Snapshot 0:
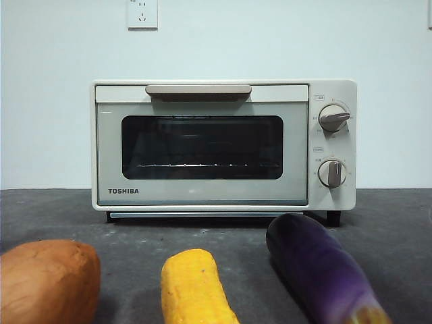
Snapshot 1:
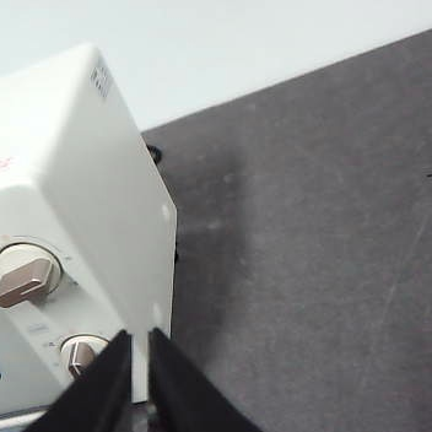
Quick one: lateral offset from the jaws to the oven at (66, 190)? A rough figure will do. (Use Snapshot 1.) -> 4 cm left
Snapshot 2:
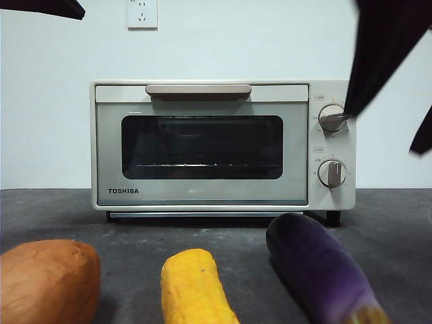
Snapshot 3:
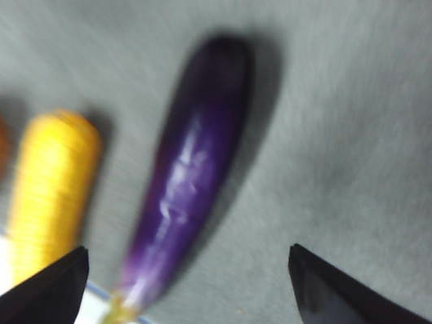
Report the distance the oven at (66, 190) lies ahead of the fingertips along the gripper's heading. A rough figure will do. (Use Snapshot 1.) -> 17 cm
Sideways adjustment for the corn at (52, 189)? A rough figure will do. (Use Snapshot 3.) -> 9 cm left
